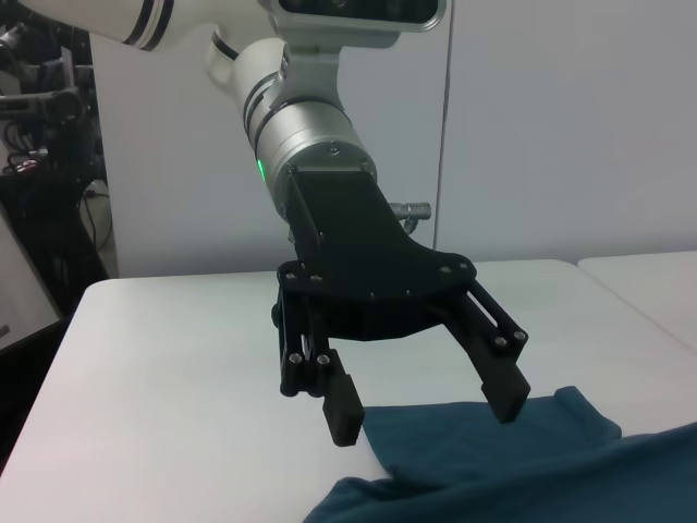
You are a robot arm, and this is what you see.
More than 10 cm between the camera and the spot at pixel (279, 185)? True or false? true
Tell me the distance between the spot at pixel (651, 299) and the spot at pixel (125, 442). 57.3 cm
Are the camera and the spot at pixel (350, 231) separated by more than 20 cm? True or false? true
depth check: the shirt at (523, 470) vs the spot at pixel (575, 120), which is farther the spot at pixel (575, 120)
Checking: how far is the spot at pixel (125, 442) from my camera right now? 48.7 cm
